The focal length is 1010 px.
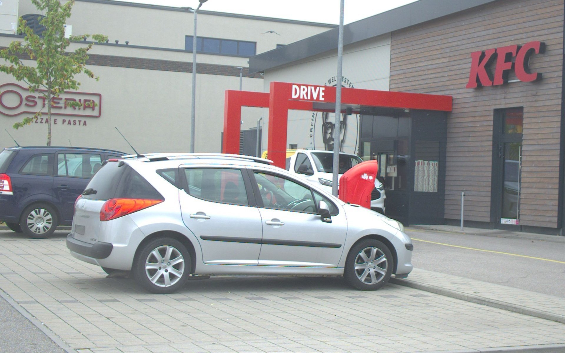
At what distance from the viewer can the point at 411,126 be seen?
26807 millimetres

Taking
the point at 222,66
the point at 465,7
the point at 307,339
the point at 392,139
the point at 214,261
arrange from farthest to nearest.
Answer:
1. the point at 222,66
2. the point at 392,139
3. the point at 465,7
4. the point at 214,261
5. the point at 307,339

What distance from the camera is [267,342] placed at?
8.20 meters

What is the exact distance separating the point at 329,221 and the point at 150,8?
138ft

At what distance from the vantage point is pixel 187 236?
35.8 ft

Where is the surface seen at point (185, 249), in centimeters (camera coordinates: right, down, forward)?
(-102, 81, 1082)

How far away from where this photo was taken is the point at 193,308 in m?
10.0

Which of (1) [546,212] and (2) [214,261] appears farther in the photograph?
(1) [546,212]

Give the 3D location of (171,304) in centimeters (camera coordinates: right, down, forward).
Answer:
(-109, 131, 1010)

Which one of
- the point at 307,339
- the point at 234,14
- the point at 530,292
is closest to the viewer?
the point at 307,339

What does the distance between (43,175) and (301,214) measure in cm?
767

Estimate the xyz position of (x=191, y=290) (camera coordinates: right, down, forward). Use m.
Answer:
(-0.99, 1.31, 11.29)

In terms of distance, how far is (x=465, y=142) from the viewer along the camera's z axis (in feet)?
87.2

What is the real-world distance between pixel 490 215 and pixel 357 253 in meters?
14.5

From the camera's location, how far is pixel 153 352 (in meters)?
7.44

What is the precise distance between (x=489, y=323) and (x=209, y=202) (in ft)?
10.6

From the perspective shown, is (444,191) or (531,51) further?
(444,191)

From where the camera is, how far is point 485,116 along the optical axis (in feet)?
84.2

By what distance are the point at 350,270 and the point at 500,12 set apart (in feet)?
50.5

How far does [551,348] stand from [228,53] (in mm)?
42734

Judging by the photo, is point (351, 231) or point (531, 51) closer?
point (351, 231)

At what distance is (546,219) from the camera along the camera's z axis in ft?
76.7

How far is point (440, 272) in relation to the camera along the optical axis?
47.1 ft
